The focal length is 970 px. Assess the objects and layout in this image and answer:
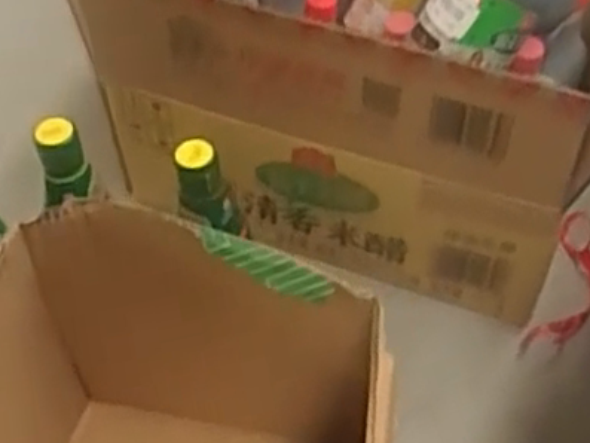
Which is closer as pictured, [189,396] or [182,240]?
[182,240]

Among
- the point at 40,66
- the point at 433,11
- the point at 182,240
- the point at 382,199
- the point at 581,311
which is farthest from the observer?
the point at 40,66

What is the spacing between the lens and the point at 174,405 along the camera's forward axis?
2.780ft

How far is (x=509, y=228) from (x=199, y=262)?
269mm

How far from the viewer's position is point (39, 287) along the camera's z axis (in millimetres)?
749

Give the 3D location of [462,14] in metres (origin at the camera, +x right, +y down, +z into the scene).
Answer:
(0.131, -0.161, 0.740)

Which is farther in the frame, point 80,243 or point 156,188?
point 156,188

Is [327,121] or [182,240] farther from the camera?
[327,121]

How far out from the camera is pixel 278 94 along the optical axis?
2.584 ft

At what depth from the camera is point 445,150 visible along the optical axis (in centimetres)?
75.3

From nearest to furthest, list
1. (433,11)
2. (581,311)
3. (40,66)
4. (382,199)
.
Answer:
1. (433,11)
2. (382,199)
3. (581,311)
4. (40,66)

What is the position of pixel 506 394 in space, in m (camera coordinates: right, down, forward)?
(0.191, 0.156, 0.879)

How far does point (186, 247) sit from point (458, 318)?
0.317m

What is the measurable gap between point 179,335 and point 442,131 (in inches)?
10.13

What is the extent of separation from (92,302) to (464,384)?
1.110 feet

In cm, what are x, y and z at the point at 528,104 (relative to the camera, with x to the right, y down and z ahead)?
(16.8, -8.4, 68.4)

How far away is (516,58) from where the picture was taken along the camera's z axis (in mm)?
786

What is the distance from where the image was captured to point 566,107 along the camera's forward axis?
2.233 ft

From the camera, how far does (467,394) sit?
2.864 ft

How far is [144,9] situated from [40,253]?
206 millimetres

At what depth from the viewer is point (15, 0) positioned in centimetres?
115.1

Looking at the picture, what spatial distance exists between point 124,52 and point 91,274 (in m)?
0.197

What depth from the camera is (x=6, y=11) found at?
1159 millimetres
